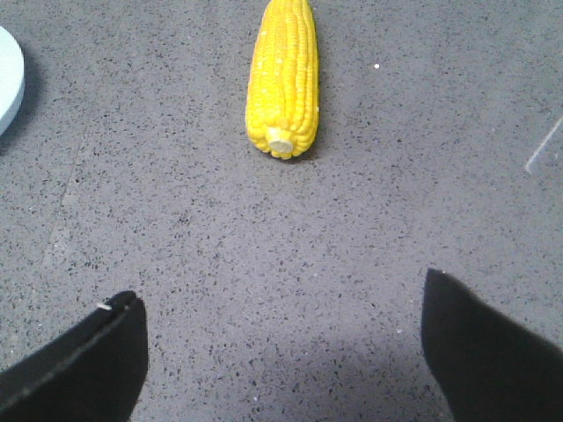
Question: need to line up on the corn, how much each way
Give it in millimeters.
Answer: 2 mm to the left and 30 mm up

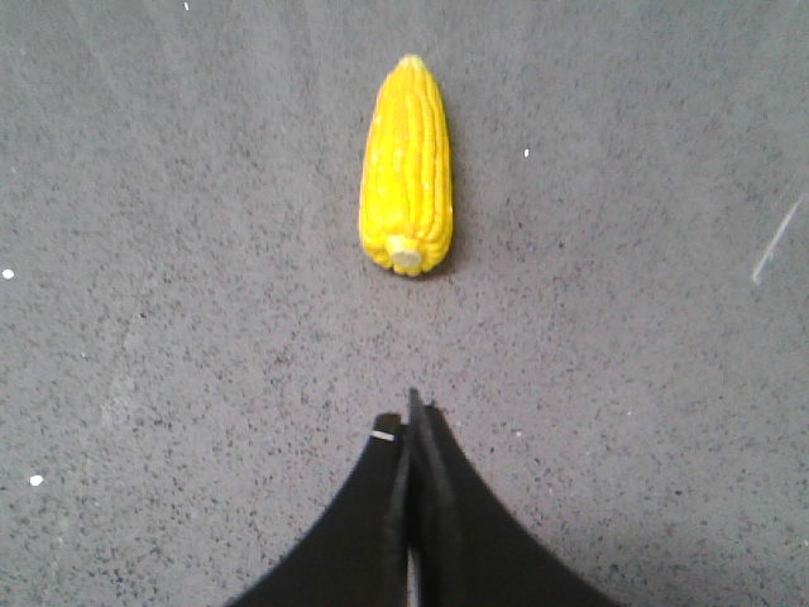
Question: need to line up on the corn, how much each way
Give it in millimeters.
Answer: 2 mm to the left and 5 mm up

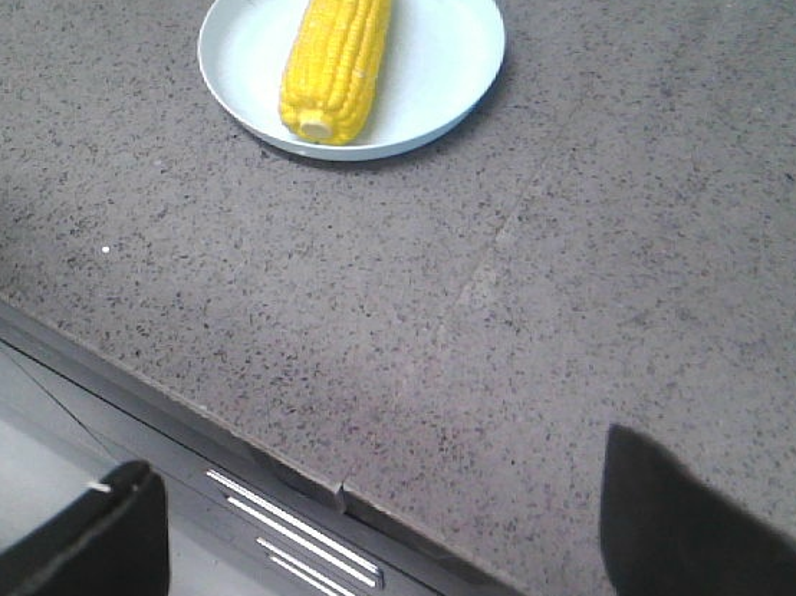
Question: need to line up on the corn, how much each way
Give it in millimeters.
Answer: 26 mm to the left and 66 mm up

